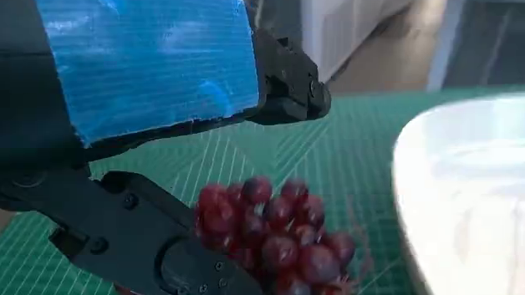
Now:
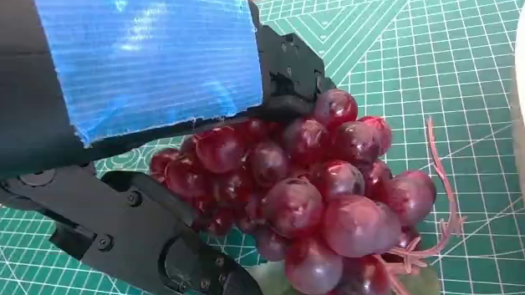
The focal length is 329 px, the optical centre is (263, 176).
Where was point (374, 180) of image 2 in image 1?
[319, 238]
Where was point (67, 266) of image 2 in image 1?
out of view
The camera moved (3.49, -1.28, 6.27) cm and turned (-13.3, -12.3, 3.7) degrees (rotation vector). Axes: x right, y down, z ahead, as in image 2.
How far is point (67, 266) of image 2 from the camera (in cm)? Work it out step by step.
Match in image 1: out of view, so can't triangulate
Depth ≈ 18.6 cm
